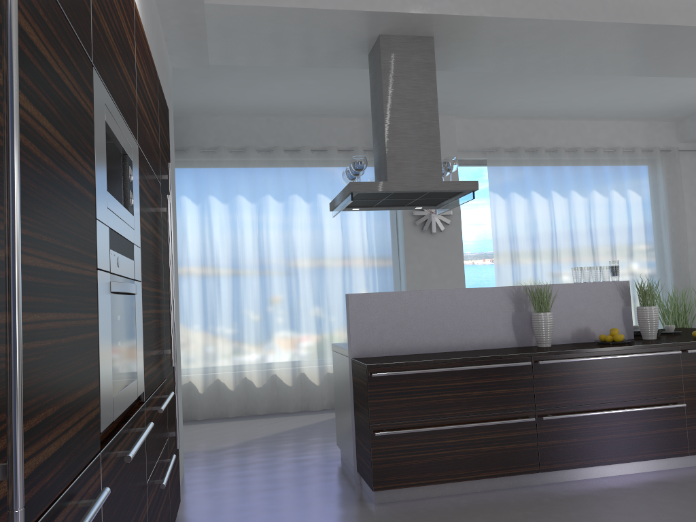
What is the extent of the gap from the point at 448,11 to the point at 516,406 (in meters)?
2.72

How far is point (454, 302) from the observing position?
433 centimetres

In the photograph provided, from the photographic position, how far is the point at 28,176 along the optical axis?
1032mm

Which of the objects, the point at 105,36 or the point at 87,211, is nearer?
the point at 87,211

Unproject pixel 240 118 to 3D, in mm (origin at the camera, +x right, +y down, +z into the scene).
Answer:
(-1283, -1695, 7176)

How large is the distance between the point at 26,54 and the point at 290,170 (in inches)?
244

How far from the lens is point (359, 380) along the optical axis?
3.93 meters

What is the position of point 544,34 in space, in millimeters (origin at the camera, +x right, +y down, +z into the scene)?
(1493, -1726, 4589)

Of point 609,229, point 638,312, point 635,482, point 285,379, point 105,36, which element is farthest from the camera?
point 609,229

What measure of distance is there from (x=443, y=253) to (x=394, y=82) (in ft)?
10.8

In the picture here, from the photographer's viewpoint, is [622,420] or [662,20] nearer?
[622,420]

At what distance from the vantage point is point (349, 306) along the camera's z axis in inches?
165

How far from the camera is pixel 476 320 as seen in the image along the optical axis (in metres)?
4.35

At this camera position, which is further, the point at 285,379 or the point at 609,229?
the point at 609,229

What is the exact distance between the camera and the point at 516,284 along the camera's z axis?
762cm

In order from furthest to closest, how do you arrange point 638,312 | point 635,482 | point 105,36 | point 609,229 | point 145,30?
point 609,229 → point 638,312 → point 635,482 → point 145,30 → point 105,36

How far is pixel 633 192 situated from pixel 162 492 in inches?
289

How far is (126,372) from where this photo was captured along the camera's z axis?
1.92 m

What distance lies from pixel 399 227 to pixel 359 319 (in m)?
3.43

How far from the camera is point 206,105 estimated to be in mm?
6712

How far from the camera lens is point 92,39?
159 centimetres

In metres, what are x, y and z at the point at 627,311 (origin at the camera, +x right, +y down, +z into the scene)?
(2.13, 0.39, 4.59)

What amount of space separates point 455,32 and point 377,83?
2.25 ft
